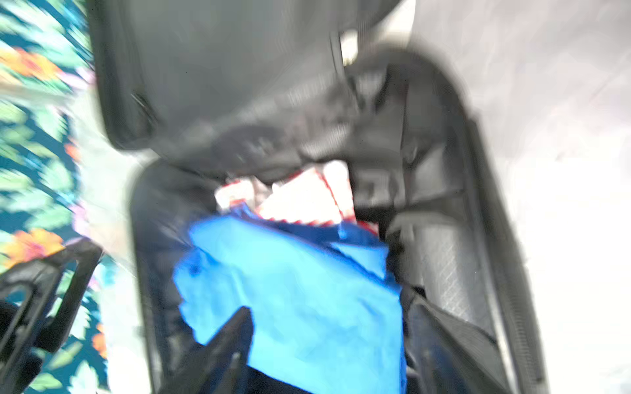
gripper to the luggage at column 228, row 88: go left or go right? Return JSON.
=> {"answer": "left"}
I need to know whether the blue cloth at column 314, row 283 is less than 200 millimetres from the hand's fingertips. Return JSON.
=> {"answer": true}
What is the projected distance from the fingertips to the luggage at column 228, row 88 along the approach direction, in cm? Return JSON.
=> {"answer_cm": 18.9}
